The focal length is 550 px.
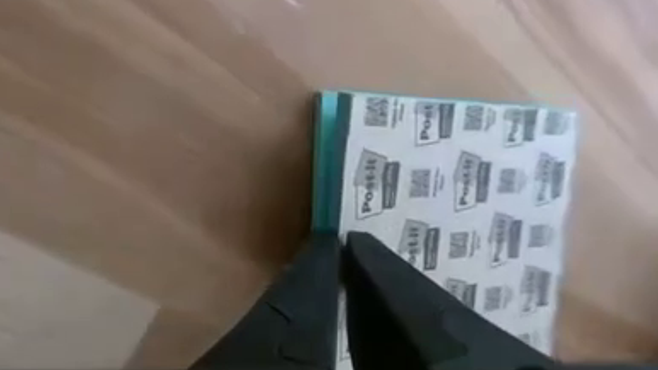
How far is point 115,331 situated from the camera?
10.0cm

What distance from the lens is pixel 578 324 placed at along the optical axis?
0.181 meters

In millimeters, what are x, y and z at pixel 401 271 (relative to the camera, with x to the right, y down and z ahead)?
(11, 13, 87)

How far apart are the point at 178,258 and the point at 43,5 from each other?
5.0cm

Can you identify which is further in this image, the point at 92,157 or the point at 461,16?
the point at 461,16

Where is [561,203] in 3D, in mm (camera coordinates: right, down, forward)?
(66, 5, 161)

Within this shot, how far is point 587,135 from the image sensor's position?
0.553 ft

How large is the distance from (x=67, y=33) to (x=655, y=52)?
176 millimetres

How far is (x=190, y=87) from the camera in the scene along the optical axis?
0.101 metres

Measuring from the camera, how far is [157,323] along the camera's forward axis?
0.344 ft

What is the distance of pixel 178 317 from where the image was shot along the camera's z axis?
0.107m

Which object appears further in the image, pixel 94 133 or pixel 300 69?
pixel 300 69

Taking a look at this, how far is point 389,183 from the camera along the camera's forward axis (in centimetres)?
12.1

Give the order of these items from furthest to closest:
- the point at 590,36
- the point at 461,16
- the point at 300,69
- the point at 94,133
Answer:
1. the point at 590,36
2. the point at 461,16
3. the point at 300,69
4. the point at 94,133

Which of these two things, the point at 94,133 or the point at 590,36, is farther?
the point at 590,36

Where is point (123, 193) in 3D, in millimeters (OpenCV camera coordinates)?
(-37, 2, 97)

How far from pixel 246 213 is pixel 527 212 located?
80mm

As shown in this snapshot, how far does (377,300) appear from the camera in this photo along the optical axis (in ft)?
0.256

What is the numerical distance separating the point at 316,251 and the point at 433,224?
0.044 m

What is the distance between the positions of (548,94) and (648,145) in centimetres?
5.5

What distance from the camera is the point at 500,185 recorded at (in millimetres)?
143

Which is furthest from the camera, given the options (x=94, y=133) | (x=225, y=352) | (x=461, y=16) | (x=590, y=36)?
(x=590, y=36)

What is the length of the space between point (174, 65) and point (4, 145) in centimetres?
3.2
